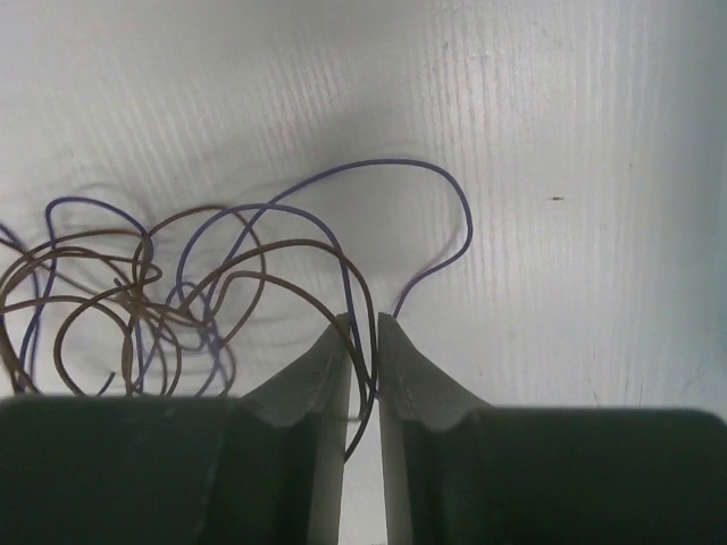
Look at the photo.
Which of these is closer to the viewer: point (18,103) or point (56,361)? point (18,103)
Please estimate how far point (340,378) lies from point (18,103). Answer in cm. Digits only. 16.8
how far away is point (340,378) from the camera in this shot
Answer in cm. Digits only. 10.3
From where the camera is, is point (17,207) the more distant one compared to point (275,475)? Yes.
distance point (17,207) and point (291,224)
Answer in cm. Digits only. 11.5
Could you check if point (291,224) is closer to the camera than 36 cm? Yes.
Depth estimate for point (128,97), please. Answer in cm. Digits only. 16.5
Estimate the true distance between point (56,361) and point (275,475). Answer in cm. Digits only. 21.0
